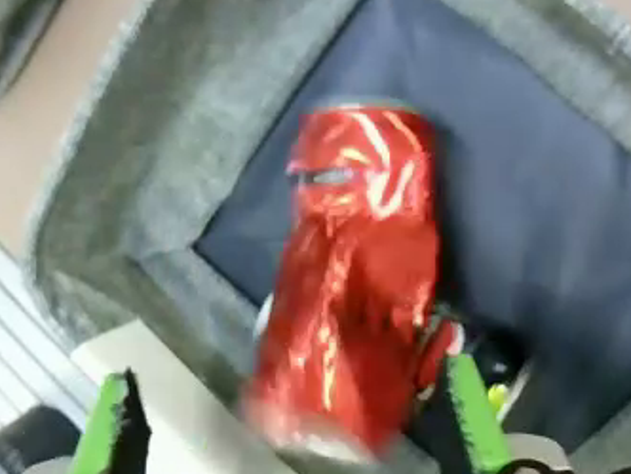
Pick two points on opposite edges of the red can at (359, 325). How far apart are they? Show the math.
True span ≈ 12.2 cm
Edge pixels: (338, 443), (398, 108)
Apparent span = sqrt((398 - 338)^2 + (443 - 108)^2) = 340 px
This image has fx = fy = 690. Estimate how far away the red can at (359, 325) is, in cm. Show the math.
Depth = focal length * true span / apparent span = 690 * 12.2 / 340 = 24.8 cm
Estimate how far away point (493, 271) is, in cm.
29.1
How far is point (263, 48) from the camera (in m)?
0.295
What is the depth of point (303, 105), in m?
0.306
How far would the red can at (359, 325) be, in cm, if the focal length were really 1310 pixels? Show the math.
Depth = focal length * true span / apparent span = 1310 * 12.2 / 340 = 47.0 cm
